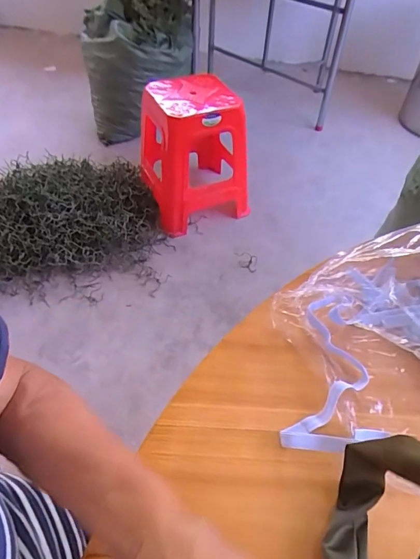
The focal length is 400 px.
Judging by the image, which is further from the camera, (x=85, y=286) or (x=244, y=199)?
(x=244, y=199)

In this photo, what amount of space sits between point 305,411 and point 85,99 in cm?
250.0

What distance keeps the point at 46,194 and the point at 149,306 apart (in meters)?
0.59

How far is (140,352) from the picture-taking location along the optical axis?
1235mm

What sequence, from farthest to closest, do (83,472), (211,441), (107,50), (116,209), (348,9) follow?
(348,9)
(107,50)
(116,209)
(211,441)
(83,472)

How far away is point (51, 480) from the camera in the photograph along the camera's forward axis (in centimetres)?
27.2

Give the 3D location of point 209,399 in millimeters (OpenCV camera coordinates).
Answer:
(0, 107, 356)

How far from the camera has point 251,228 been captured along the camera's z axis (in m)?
1.61

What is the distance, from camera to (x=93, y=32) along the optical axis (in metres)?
1.99

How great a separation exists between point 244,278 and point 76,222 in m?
0.65

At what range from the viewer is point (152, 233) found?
156.4 centimetres

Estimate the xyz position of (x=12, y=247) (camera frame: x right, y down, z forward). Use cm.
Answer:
(-69.4, -11.4, 140.4)

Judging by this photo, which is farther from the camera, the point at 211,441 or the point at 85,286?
the point at 85,286

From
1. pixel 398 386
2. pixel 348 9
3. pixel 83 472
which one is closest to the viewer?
pixel 83 472

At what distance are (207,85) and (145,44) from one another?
1.613 feet

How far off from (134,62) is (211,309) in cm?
124.3

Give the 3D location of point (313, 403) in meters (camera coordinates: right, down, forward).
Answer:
(0.091, 0.110, 0.353)

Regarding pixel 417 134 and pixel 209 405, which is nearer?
pixel 209 405

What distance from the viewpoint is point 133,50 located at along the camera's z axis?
1823 millimetres

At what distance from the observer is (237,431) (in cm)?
33.9

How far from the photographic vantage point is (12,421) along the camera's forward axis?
30.0 cm

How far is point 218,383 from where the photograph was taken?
0.36 m

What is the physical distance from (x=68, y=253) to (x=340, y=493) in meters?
1.30
